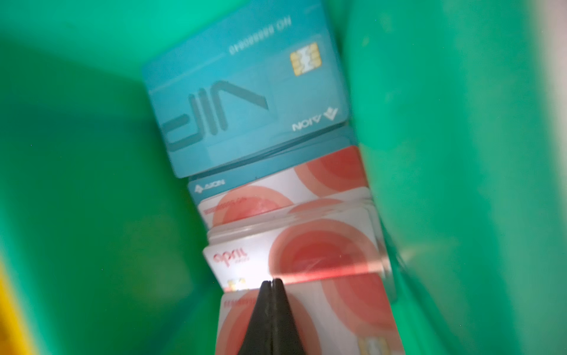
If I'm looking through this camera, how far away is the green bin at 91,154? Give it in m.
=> That's 0.076 m.
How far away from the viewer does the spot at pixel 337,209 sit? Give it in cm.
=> It's 8.8 cm away.
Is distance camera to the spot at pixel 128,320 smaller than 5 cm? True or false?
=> false
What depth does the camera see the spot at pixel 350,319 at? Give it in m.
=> 0.085 m.
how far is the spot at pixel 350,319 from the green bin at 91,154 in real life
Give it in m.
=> Roughly 0.122 m in a straight line.
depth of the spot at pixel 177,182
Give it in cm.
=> Around 10.8 cm.
